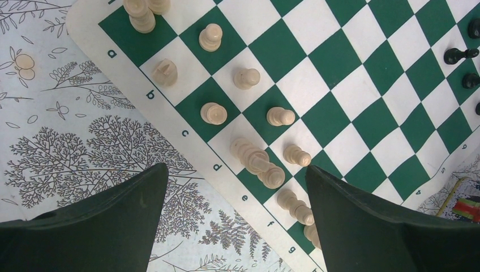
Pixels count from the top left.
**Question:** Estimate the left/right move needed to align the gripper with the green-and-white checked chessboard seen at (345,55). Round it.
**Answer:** 9 centimeters to the right

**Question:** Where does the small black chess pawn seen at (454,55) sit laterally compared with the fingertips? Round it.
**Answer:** 21 centimeters to the right

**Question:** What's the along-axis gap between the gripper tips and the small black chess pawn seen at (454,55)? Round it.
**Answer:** 13 centimeters

